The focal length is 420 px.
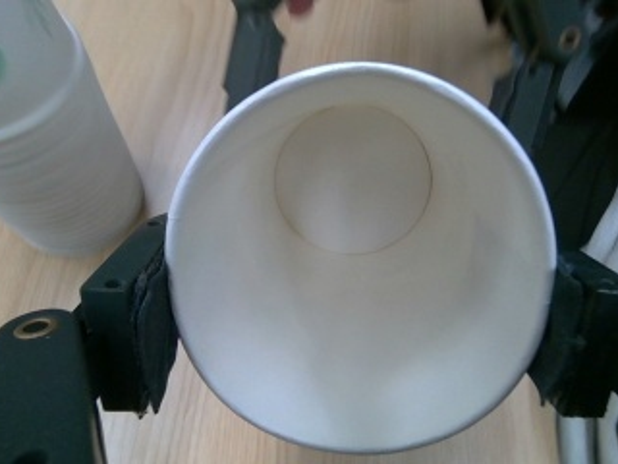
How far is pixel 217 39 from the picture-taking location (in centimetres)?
29.6

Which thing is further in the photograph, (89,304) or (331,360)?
(331,360)

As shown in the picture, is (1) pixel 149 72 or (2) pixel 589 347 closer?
(2) pixel 589 347

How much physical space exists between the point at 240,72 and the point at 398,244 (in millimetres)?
71

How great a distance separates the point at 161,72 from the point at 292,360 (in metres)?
0.249

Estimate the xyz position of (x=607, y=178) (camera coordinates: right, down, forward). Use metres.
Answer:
(0.192, -0.034, 0.276)

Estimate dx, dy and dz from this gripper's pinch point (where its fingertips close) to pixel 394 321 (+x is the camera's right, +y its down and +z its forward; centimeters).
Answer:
(1.5, 1.5, -1.1)

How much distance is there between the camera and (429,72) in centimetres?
30.5

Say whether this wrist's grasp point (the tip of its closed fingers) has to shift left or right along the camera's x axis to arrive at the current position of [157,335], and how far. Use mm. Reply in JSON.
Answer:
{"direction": "left", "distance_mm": 33}

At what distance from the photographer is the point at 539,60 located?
118 millimetres

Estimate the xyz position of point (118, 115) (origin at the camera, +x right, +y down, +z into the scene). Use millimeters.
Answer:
(-121, -74, 260)

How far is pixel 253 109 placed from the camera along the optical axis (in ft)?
0.230

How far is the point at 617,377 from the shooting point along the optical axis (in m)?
0.069

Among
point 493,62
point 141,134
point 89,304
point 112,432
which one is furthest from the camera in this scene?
point 493,62

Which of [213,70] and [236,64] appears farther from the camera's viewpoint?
[213,70]

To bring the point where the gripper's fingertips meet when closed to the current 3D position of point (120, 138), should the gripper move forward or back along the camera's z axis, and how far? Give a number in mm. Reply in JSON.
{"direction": "forward", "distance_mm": 85}

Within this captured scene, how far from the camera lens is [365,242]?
13.3 centimetres

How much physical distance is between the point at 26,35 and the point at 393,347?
0.455ft

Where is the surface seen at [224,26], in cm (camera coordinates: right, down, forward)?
(-6.2, -15.1, 30.2)

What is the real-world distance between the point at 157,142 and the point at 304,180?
165 mm

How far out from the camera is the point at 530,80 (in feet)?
0.391

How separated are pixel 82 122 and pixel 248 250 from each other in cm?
10.1

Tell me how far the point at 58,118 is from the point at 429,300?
5.44 inches

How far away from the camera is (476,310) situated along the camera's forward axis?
0.290ft

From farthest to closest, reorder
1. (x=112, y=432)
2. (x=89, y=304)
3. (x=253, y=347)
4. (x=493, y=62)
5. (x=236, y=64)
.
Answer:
1. (x=493, y=62)
2. (x=112, y=432)
3. (x=236, y=64)
4. (x=253, y=347)
5. (x=89, y=304)

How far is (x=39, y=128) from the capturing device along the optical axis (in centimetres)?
14.0

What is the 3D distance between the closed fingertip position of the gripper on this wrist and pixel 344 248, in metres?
0.022
